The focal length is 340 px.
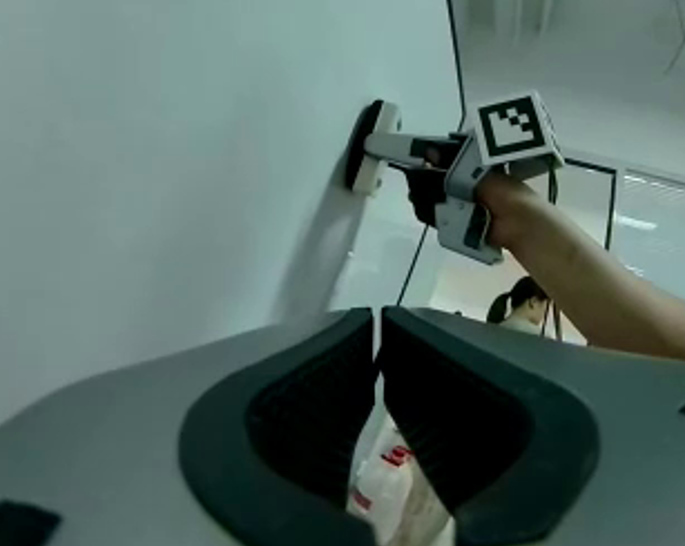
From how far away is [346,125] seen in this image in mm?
330

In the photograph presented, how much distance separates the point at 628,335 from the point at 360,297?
362 millimetres

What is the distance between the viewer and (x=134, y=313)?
208 millimetres

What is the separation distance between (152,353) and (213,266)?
7.5cm

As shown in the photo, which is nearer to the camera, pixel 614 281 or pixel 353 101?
pixel 614 281

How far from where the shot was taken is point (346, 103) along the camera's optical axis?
313mm

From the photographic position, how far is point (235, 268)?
0.273 metres

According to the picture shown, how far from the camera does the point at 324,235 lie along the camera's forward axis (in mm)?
377

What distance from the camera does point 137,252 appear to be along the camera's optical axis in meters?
0.192

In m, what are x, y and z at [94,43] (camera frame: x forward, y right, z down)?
(0.116, -0.124, -0.097)

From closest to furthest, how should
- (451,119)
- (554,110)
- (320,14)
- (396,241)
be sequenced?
(320,14) → (396,241) → (451,119) → (554,110)

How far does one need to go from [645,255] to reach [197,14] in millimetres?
2327

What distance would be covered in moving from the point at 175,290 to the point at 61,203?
99mm

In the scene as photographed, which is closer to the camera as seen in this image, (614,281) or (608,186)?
(614,281)

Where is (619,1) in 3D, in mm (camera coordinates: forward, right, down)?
(1340, 1965, -1709)

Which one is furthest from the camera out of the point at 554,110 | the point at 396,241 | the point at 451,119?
the point at 554,110

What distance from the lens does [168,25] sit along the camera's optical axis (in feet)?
0.455

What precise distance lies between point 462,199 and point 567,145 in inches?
82.90

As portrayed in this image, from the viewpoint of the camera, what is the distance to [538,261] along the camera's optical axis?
11.36 inches

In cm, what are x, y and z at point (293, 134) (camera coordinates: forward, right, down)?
(26.6, -4.4, -11.4)

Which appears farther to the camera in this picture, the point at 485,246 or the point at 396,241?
the point at 396,241

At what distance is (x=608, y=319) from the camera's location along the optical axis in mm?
260

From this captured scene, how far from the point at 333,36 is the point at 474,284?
219.7cm
